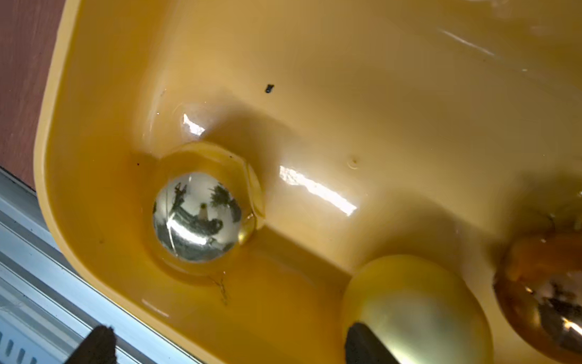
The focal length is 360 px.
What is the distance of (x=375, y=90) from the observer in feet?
0.557

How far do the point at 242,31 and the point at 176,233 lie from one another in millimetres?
93

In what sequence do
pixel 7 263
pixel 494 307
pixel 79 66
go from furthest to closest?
1. pixel 7 263
2. pixel 494 307
3. pixel 79 66

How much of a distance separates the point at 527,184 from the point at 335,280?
9.7cm

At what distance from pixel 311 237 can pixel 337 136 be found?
0.054 m

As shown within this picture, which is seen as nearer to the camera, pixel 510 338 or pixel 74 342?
pixel 510 338

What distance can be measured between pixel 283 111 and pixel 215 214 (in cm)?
6.0

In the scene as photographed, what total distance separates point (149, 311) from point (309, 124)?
10.7cm

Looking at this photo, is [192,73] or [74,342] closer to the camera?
[192,73]

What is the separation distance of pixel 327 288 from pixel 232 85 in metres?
0.113

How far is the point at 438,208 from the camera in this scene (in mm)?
186

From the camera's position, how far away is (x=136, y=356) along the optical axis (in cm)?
24.5

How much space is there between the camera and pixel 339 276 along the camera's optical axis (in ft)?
0.668

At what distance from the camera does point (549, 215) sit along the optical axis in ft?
0.591

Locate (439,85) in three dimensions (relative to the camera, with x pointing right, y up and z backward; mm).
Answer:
(63, 41, -167)

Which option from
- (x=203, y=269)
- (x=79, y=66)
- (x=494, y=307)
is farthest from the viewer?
(x=494, y=307)

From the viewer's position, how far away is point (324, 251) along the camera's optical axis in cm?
20.1

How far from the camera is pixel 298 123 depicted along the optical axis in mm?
178

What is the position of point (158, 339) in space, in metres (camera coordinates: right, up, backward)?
(-0.090, -0.097, -0.238)

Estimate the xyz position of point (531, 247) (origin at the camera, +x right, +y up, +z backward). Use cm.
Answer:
(9.5, -2.3, -16.7)

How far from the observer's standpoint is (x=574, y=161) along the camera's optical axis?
0.173 metres

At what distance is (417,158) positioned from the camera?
17.9cm

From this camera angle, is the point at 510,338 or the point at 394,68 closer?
the point at 394,68
